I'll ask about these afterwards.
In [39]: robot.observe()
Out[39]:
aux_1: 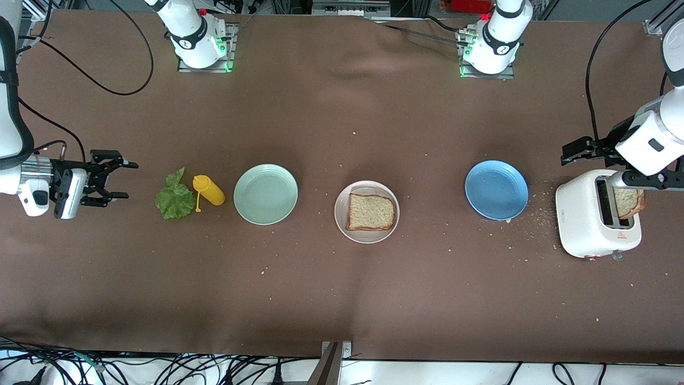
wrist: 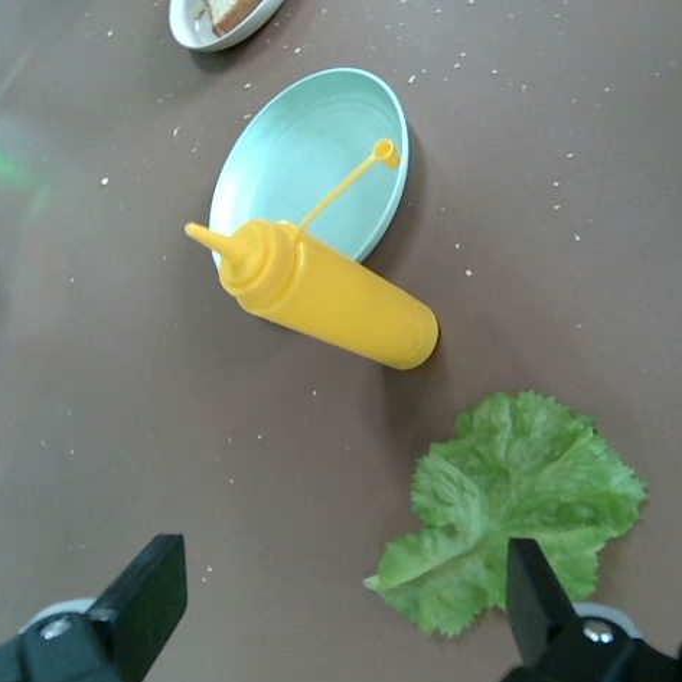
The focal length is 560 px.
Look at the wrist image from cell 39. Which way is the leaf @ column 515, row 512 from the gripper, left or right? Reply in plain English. It's right for the leaf @ column 515, row 512.
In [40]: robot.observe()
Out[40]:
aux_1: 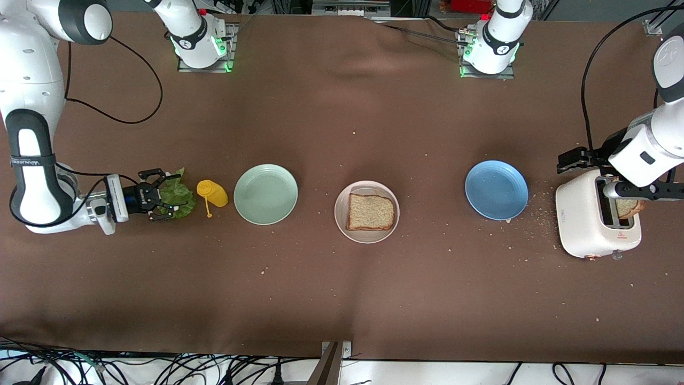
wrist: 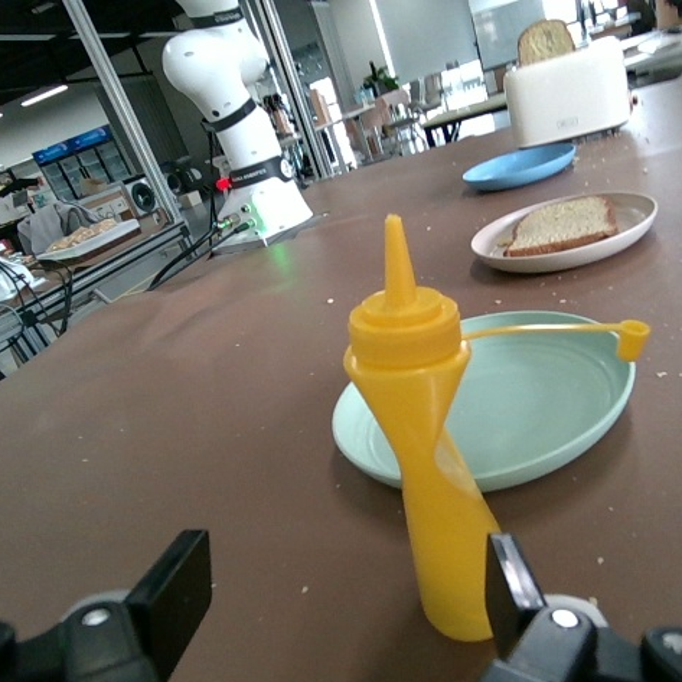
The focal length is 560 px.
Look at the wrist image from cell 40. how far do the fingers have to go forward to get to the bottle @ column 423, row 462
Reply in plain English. I'd say 29mm.
